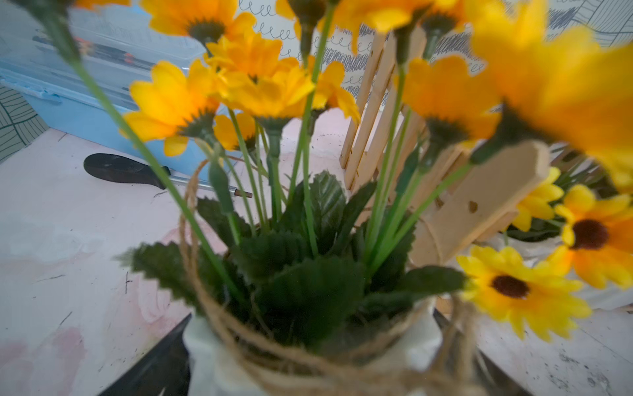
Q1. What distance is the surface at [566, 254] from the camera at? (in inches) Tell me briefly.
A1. The camera sees the surface at [566, 254] at a depth of 3.2 in.

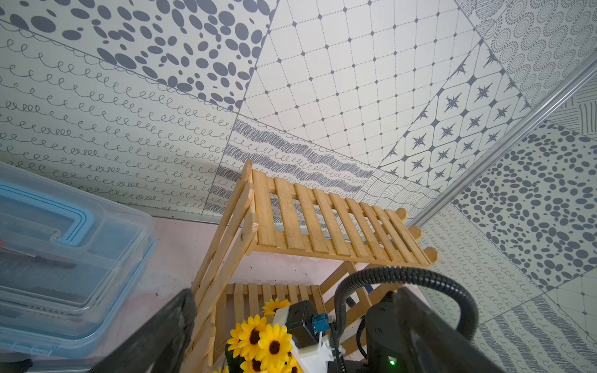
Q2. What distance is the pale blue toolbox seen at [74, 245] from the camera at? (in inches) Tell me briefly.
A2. The camera sees the pale blue toolbox seen at [74, 245] at a depth of 9.8 in.

